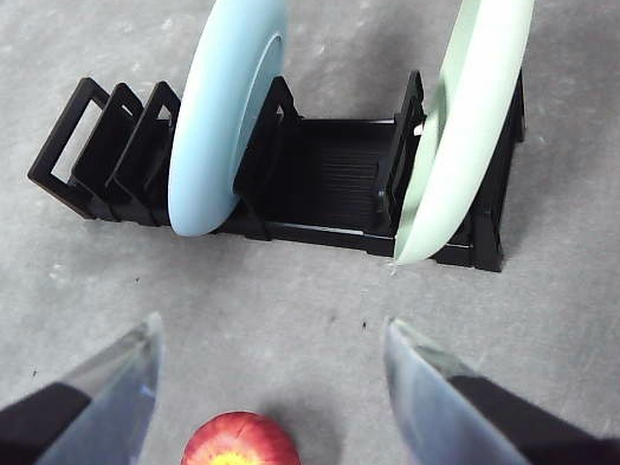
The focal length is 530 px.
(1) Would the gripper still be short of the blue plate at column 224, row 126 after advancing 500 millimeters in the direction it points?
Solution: no
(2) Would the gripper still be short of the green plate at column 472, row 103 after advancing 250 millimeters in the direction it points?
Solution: no
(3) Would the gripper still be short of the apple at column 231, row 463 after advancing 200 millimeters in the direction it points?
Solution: no
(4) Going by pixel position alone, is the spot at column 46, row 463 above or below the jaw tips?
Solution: below
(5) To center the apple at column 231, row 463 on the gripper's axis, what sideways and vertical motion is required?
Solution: left by 25 millimeters; down by 167 millimeters
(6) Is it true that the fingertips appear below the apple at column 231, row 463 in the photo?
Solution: no
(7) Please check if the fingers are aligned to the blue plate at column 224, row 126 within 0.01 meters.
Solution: no
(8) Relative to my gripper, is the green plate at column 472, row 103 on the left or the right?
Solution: right
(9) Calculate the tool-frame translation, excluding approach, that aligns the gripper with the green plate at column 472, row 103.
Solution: right by 85 millimeters; up by 40 millimeters
